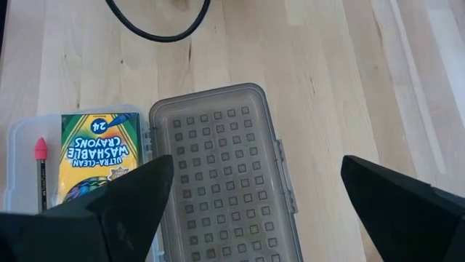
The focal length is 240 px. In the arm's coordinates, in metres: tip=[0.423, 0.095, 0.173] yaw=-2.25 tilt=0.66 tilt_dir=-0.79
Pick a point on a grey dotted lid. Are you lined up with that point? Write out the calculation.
Grey dotted lid: pixel (226, 175)
Where the gripper would land if it went straight down: (227, 189)
Error right in the image ≈ -0.002 m
Error up in the image ≈ 0.017 m
Image right, in the arm's axes = (cos(yaw), sin(yaw)) = (cos(-2.25), sin(-2.25)) = (-0.628, -0.778)
Image up, in the arm's axes = (-sin(yaw), cos(yaw)) = (0.778, -0.628)
Move = error right × image right + error up × image up = -0.002 × (-0.628, -0.778) + 0.017 × (0.778, -0.628) = (0.014, -0.009) m
New position = tip + move = (0.423, 0.095) + (0.014, -0.009) = (0.437, 0.086) m
Length of the move = √(0.014² + (-0.009)²) = 0.017 m
Lined up (within 0.02 m)? 0.017 < 0.02, so yes
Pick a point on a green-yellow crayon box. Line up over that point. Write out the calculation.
Green-yellow crayon box: pixel (98, 148)
Where the gripper would land if it went straight down: (227, 189)
Error right in the image ≈ -0.129 m
Error up in the image ≈ 0.034 m
Image right, in the arm's axes = (cos(yaw), sin(yaw)) = (cos(-2.25), sin(-2.25)) = (-0.628, -0.778)
Image up, in the arm's axes = (-sin(yaw), cos(yaw)) = (0.778, -0.628)
Move = error right × image right + error up × image up = -0.129 × (-0.628, -0.778) + 0.034 × (0.778, -0.628) = (0.107, 0.079) m
New position = tip + move = (0.423, 0.095) + (0.107, 0.079) = (0.530, 0.174) m
Length of the move = √(0.107² + 0.079²) = 0.133 m
Lined up before the move (within 0.02 m)? 0.133 ≥ 0.02, so no
